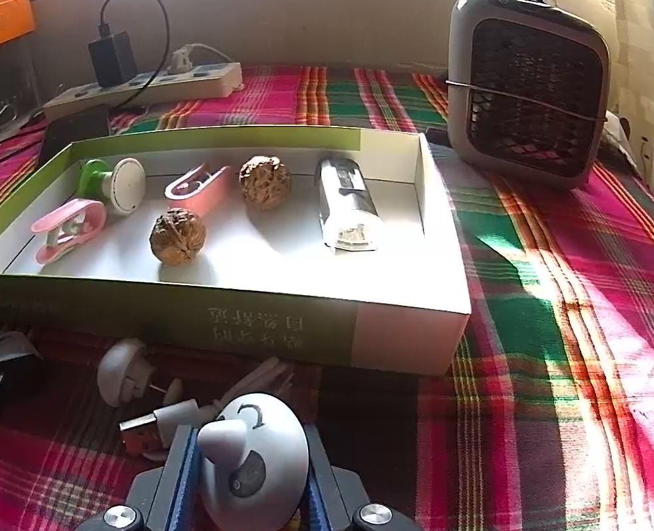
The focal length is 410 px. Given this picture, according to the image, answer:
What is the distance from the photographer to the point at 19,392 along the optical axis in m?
0.118

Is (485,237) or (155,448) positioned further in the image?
(485,237)

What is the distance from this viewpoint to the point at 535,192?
271 mm

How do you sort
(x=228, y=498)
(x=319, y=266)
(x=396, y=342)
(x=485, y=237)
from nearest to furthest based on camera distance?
(x=228, y=498) → (x=396, y=342) → (x=319, y=266) → (x=485, y=237)

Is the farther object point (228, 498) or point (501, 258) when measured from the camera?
point (501, 258)

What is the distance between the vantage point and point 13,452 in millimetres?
111

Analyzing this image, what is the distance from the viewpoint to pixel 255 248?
20.4cm

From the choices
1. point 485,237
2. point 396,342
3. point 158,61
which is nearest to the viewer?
point 396,342

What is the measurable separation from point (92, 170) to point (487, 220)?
0.243m

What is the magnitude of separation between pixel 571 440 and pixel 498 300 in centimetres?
7.4

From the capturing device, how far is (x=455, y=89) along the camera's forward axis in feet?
0.870

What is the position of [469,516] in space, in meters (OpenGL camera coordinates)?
(0.051, -0.077, -0.110)

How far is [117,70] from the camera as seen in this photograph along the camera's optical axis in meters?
0.416

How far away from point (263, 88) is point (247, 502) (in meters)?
0.449

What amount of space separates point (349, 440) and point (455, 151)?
0.792 ft

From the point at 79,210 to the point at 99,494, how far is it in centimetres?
15.7

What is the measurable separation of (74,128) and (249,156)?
241mm

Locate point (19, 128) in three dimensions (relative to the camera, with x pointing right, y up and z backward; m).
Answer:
(-0.423, 0.223, -0.448)

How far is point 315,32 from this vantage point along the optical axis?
1.700 feet

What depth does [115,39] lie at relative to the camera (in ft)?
1.283

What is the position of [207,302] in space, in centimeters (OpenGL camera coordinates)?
(-4.0, -1.2, -13.5)

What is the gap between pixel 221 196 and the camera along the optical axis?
0.237 m

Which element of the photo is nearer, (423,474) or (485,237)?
(423,474)
